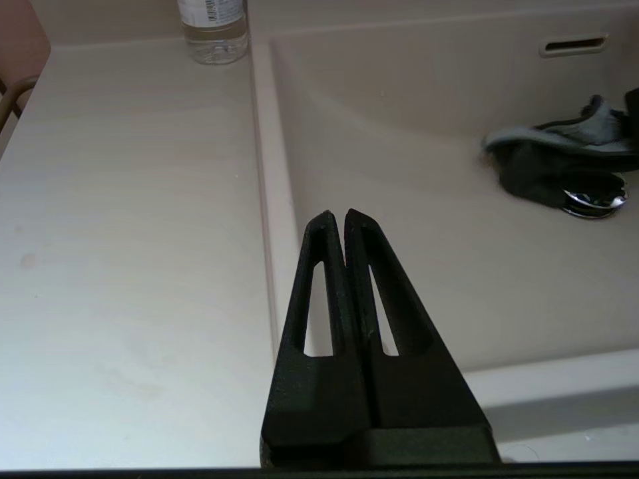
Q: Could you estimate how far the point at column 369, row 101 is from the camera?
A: 0.432 m.
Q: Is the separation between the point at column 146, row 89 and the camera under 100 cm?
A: Yes.
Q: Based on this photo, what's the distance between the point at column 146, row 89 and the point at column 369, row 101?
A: 0.227 m.
